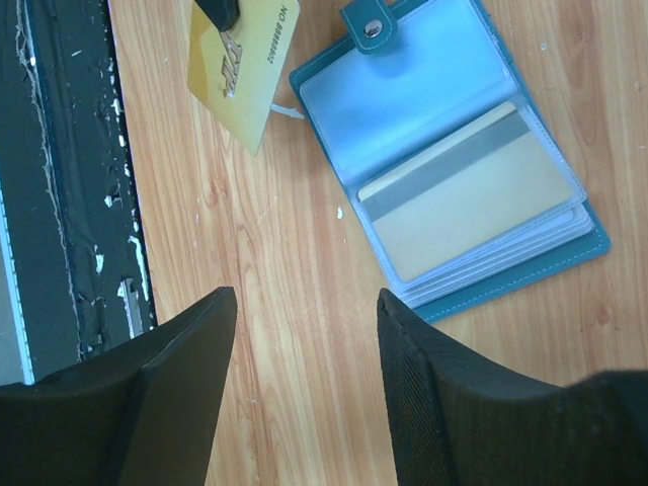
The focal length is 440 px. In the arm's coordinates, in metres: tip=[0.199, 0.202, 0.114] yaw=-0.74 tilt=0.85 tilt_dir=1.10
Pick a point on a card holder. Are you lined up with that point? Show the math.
Card holder: pixel (461, 173)
Where the gripper would land if lowered straight down: (360, 266)
Gap right in the picture ≈ 0.053 m
Gap up in the picture ≈ 0.049 m
Picture right, in the arm's axes = (cos(yaw), sin(yaw)) = (cos(-0.74), sin(-0.74)) = (0.738, -0.674)
Picture up, in the arm's axes = (-sin(yaw), cos(yaw)) = (0.674, 0.738)
Move = gap right × picture right + gap up × picture up = 0.053 × (0.738, -0.674) + 0.049 × (0.674, 0.738) = (0.072, 0.000) m
Target = tip + move = (0.199, 0.202) + (0.072, 0.000) = (0.271, 0.202) m
Distance to move = √(0.072² + 0.000²) = 0.072 m
Lined up (within 0.02 m)? 0.072 ≥ 0.02, so no
